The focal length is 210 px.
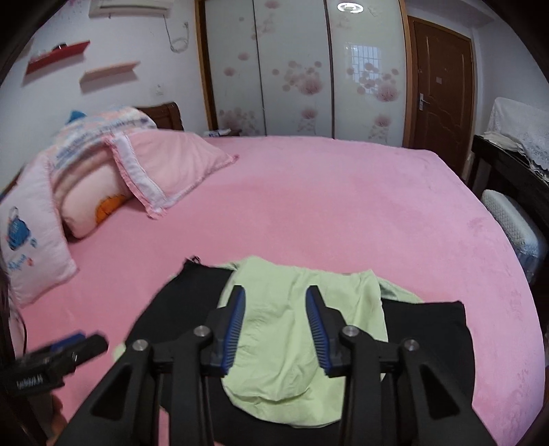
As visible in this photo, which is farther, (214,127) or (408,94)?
(214,127)

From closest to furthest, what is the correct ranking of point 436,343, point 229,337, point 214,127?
point 229,337
point 436,343
point 214,127

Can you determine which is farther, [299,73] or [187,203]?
[299,73]

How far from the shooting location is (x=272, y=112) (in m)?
1.859

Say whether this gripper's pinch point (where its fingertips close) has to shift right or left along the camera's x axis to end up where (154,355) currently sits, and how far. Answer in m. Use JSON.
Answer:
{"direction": "left", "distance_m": 0.050}

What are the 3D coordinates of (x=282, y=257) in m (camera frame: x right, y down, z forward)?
(0.014, 0.044, 0.430)

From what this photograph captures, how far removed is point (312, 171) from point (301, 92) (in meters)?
1.383

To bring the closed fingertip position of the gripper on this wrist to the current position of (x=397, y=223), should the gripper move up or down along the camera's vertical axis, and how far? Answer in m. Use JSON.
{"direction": "up", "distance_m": 0.071}

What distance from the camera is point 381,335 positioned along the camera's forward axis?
0.232 meters

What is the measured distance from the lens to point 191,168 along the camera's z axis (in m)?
0.797

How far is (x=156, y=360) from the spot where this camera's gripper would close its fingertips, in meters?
0.083

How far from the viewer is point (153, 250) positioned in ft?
1.581

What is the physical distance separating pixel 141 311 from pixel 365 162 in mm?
995

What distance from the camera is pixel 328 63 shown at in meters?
1.365

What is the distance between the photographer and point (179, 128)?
1548 millimetres

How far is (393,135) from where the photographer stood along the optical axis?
1575 millimetres

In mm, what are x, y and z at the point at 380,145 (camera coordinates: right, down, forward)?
(650, -561, 1103)

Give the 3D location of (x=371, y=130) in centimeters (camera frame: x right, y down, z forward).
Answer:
(89.1, -98.8, 163.9)

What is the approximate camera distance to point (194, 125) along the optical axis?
74.37 inches

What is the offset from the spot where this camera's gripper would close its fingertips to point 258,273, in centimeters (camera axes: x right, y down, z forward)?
(-2.9, 2.5, 21.2)

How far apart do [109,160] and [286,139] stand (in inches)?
41.35

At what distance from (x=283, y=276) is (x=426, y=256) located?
327mm

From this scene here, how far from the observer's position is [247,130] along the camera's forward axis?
6.843ft

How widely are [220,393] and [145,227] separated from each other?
21.29 inches

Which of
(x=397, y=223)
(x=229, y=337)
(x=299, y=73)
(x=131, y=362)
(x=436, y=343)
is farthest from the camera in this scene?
(x=299, y=73)

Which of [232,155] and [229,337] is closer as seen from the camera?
[229,337]

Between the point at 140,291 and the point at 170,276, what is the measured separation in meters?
0.081
